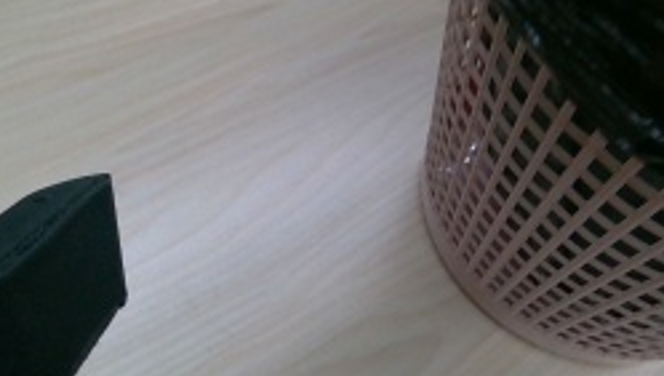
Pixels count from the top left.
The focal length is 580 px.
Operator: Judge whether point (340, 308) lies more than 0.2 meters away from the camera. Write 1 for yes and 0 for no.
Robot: 1
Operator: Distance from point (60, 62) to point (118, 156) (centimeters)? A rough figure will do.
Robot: 8 centimeters.
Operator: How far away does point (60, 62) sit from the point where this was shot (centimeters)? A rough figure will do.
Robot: 37 centimeters.
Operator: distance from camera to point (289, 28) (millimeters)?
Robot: 398 millimeters.
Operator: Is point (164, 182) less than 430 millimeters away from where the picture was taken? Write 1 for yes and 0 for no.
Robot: 1
